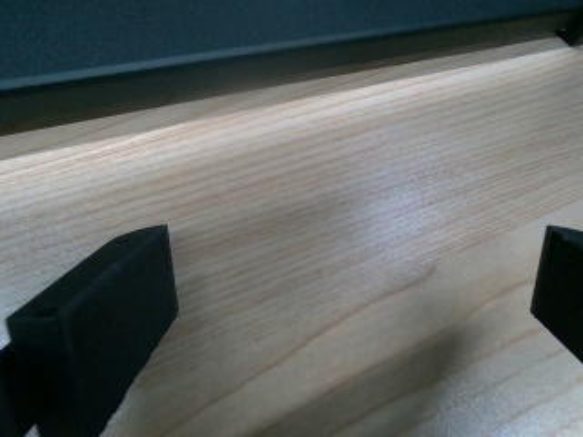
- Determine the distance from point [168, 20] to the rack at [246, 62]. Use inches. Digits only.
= 1.1
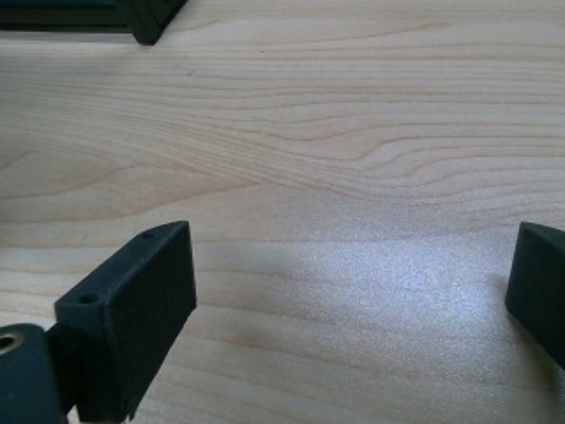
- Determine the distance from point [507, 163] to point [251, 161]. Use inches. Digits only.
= 2.7
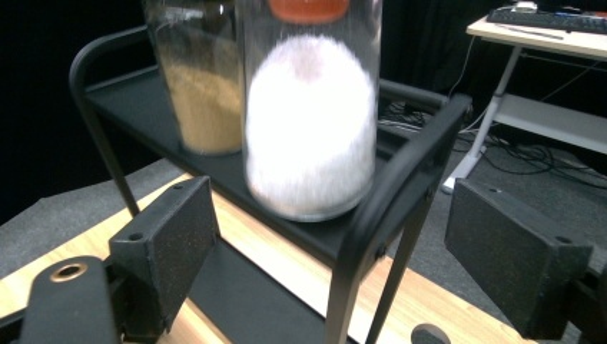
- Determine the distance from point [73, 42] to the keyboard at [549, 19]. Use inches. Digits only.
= 73.3
